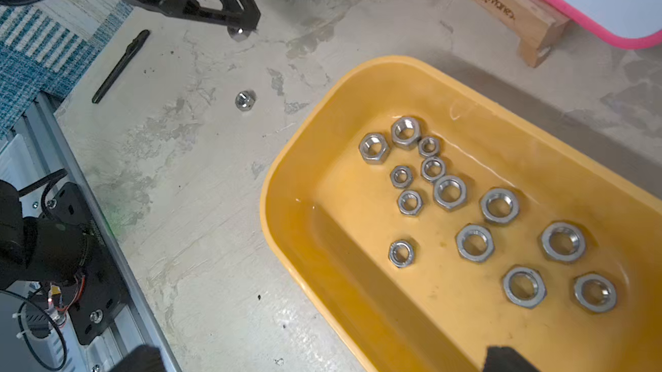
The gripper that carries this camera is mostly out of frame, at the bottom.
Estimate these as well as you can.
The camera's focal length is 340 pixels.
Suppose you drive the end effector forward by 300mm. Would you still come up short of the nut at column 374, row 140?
no
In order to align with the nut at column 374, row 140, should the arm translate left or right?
right
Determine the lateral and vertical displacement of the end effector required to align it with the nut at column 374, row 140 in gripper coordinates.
right: 44mm, down: 24mm
